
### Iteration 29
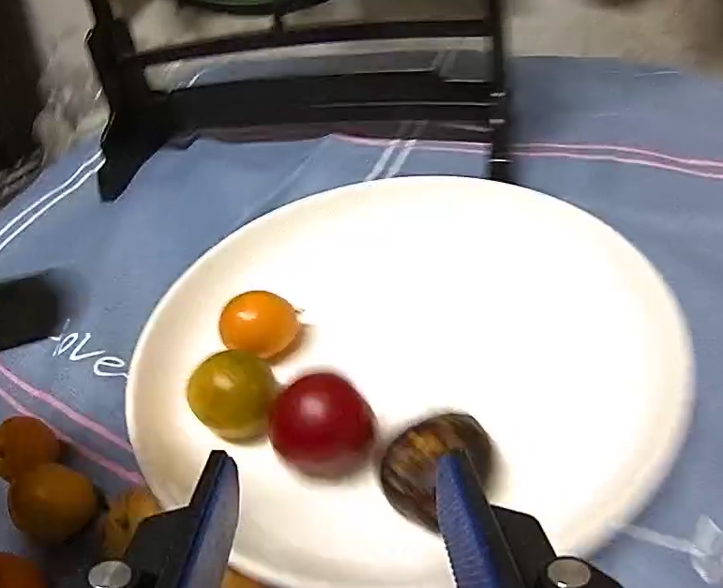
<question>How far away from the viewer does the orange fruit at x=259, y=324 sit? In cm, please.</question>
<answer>Roughly 27.1 centimeters.</answer>
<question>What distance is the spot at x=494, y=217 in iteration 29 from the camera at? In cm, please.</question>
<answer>The spot at x=494, y=217 in iteration 29 sits about 32.5 centimeters away.</answer>
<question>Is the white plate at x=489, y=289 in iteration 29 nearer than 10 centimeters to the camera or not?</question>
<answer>No.</answer>

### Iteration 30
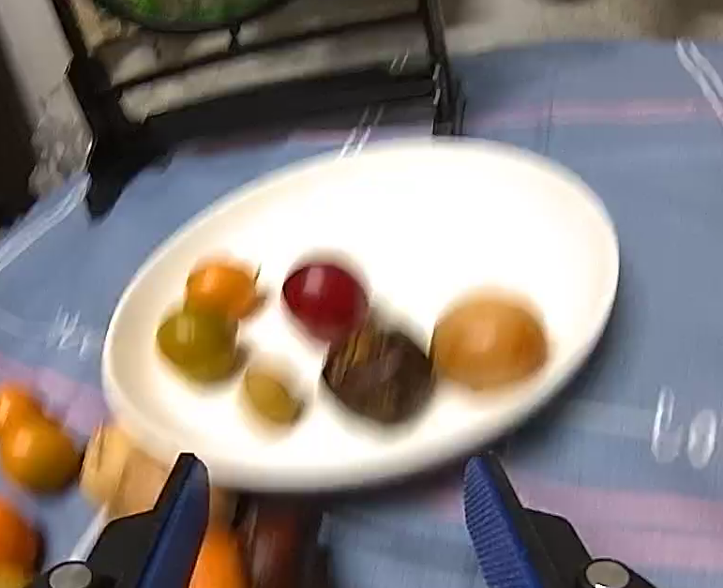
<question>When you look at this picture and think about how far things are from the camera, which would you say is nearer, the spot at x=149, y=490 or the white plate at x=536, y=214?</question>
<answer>The spot at x=149, y=490 is nearer.</answer>
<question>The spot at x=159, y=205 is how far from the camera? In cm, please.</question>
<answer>I'd say 46.4 centimeters.</answer>
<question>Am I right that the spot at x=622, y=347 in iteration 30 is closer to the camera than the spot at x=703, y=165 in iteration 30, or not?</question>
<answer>Yes.</answer>
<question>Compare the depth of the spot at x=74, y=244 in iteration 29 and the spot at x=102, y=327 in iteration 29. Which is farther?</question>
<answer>The spot at x=74, y=244 in iteration 29 sits farther back.</answer>
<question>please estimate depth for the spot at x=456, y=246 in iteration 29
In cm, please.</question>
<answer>The depth is 32.7 centimeters.</answer>
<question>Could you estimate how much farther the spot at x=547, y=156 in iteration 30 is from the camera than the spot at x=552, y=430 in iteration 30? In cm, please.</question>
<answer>About 16.4 centimeters.</answer>
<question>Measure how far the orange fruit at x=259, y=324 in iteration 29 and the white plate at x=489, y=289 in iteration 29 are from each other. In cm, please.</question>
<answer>Looks like 12.3 centimeters.</answer>
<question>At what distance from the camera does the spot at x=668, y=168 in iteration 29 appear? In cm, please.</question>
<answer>Depth: 36.6 centimeters.</answer>
